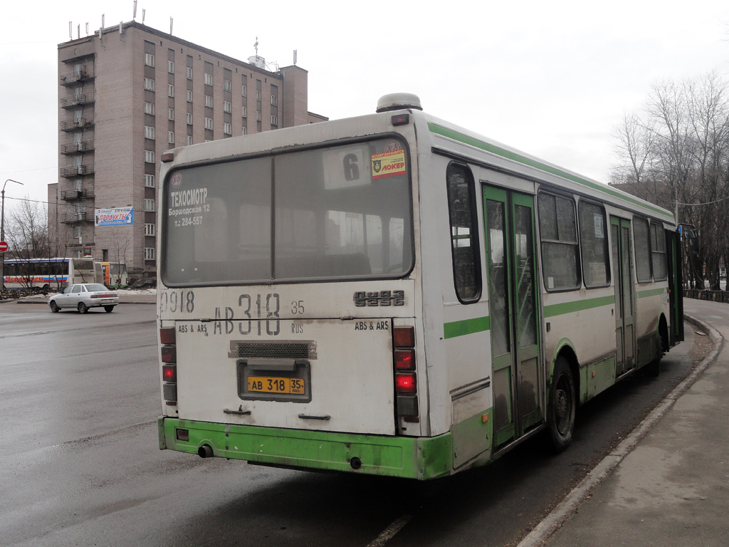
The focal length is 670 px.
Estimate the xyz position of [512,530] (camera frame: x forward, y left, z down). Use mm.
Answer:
(4688, -1035, 1804)

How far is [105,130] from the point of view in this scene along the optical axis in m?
67.9

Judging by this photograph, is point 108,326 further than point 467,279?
Yes

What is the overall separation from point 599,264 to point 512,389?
314 centimetres

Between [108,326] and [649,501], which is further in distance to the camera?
[108,326]

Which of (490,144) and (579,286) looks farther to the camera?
(579,286)

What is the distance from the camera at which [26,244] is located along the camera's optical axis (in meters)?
61.7

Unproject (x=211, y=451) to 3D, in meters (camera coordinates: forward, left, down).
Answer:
(5.09, 1.16, 1.36)

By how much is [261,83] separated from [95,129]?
67.4ft

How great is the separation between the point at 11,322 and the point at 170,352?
2749 centimetres

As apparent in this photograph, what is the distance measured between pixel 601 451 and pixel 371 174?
13.4ft

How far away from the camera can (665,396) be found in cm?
945

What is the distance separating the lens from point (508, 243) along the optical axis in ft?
18.6

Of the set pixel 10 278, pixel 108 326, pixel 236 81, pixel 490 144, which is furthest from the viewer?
pixel 236 81

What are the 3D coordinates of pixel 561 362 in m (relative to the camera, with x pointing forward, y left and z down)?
(6.65, -1.96, 0.88)

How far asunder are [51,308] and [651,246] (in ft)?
114

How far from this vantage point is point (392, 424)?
175 inches

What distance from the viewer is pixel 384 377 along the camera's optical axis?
4.46 m

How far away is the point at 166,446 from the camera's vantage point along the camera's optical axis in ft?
17.4

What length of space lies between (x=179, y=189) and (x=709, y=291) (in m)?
47.7

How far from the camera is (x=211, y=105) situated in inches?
2896

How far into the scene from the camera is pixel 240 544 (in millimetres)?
4520

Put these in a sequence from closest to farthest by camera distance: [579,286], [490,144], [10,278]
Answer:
[490,144] → [579,286] → [10,278]
